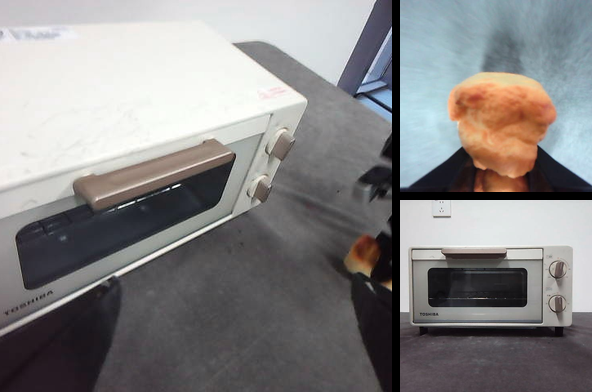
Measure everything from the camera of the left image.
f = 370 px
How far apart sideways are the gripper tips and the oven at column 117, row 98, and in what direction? Left: 10.5 centimetres
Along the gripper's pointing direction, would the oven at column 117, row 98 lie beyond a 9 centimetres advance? Yes
